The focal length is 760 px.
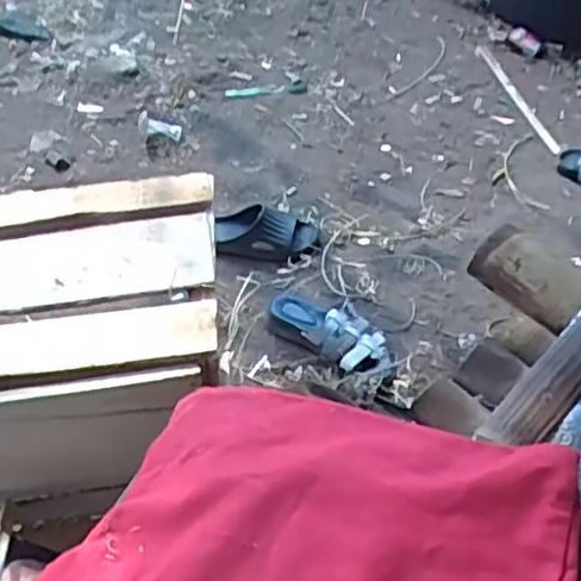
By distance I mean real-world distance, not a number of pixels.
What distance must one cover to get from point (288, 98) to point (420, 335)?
0.701 m

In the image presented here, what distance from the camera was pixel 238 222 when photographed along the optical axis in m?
1.463

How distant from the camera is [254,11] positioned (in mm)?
2002

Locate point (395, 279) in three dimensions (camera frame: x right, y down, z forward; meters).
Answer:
(0.194, -0.021, 1.399)

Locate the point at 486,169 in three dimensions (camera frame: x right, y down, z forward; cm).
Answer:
(43.0, -26.5, 167.1)

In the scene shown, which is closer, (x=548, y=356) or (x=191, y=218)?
(x=548, y=356)

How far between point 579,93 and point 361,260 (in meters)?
0.800

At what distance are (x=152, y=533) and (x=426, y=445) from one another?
18.8 centimetres

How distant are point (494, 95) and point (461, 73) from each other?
0.102 m

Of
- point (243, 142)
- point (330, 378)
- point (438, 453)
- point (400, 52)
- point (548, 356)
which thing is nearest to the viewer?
point (438, 453)

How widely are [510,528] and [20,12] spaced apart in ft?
6.269

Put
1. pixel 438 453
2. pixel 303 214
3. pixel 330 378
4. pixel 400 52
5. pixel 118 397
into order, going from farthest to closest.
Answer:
pixel 400 52
pixel 303 214
pixel 330 378
pixel 118 397
pixel 438 453

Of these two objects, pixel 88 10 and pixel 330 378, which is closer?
pixel 330 378

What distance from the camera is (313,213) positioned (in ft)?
4.927

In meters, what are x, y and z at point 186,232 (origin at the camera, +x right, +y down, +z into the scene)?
(-0.115, -0.064, 0.835)

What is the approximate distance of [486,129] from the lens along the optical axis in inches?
69.88

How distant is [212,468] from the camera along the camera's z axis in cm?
50.1

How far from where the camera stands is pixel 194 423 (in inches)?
21.48

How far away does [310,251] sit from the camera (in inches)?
56.03

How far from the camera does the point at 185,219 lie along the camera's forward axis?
0.841 m

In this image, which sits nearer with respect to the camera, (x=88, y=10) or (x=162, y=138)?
(x=162, y=138)

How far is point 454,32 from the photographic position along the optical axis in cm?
202.4

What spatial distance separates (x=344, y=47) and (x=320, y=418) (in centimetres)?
160.0
